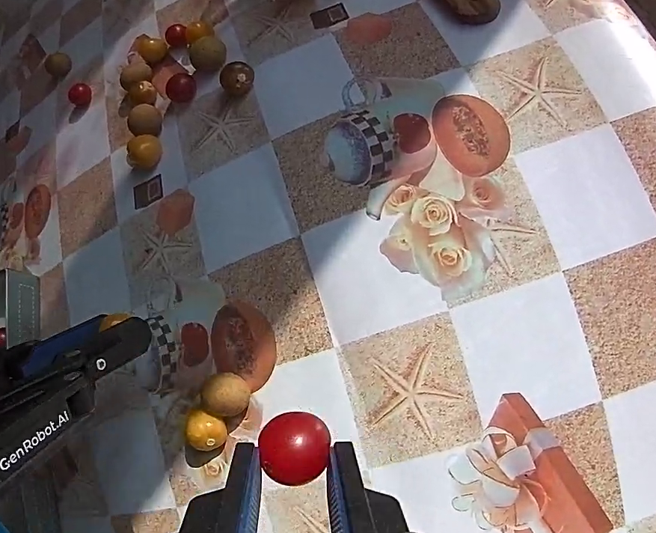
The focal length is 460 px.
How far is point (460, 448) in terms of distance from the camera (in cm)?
20.6

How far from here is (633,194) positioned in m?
0.202

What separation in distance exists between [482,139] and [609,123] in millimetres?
76

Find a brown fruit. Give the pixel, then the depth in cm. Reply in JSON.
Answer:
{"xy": [226, 393], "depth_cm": 23.0}

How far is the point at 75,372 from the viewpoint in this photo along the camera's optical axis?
0.488 feet

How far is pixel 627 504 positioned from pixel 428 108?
23.6 cm

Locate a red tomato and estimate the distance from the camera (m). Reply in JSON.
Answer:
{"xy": [294, 448], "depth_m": 0.109}

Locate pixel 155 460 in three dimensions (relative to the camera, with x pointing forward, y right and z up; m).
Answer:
(0.257, -0.109, -0.120)

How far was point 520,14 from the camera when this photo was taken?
24.3cm

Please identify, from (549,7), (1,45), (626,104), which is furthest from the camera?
(1,45)

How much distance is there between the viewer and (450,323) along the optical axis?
0.223m

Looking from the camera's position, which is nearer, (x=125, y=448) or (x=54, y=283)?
(x=125, y=448)

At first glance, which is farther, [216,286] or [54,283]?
[54,283]

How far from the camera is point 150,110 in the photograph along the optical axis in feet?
0.975

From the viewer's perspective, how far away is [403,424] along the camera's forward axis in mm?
218

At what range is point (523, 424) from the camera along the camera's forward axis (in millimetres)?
199

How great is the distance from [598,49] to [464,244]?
156 millimetres

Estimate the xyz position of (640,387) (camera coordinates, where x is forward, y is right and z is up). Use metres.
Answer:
(0.182, 0.155, -0.051)

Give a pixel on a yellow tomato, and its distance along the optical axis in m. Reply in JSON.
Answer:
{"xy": [203, 428], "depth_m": 0.229}

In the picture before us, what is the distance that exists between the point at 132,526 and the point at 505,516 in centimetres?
23.6
